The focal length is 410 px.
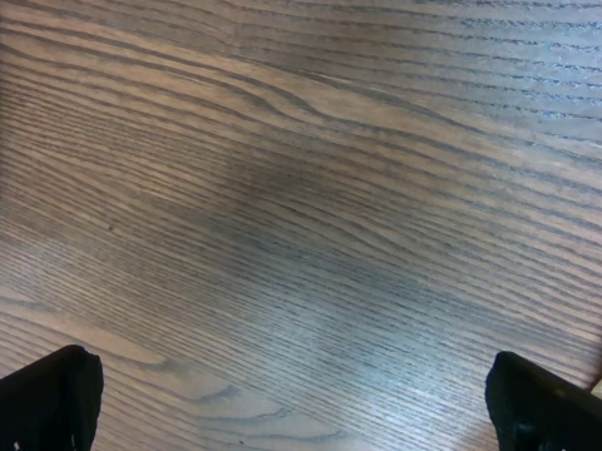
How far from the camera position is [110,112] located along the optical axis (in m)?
0.194

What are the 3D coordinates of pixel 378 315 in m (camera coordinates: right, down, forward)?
(0.035, 0.041, 0.186)

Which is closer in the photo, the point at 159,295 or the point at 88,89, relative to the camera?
the point at 88,89

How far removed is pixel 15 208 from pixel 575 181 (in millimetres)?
275

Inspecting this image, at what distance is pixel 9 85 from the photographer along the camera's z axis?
206 millimetres

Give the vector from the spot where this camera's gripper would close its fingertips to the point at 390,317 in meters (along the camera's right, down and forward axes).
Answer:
(0.044, 0.008, 0.090)

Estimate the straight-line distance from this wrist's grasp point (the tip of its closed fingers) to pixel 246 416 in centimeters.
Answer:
15.0

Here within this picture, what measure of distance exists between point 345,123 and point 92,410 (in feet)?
0.430

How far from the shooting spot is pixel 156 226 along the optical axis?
20.5cm

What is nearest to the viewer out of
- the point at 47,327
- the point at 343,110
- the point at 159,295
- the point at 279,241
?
the point at 343,110

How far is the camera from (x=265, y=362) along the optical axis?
0.689 feet

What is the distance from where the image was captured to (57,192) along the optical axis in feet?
0.708

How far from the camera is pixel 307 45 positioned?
163mm

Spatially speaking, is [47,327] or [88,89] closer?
[88,89]

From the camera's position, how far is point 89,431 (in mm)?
94

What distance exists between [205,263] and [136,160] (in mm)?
61

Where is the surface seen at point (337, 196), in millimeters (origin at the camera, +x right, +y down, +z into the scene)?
(16, -13, 176)

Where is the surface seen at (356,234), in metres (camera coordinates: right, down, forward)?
(0.024, 0.004, 0.179)

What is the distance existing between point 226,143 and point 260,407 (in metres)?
0.141

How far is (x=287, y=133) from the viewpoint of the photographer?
17.4 centimetres

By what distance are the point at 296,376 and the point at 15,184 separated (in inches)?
7.36

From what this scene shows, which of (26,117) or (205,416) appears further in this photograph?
(205,416)

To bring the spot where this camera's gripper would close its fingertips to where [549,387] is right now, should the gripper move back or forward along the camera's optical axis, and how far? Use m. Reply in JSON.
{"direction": "back", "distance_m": 0.020}

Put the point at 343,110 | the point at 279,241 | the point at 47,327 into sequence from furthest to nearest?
the point at 47,327
the point at 279,241
the point at 343,110

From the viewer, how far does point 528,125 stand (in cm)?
15.1

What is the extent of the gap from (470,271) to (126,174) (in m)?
0.167

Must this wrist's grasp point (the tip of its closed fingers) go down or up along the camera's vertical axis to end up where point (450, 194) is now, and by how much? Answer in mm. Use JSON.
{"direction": "up", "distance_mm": 46}
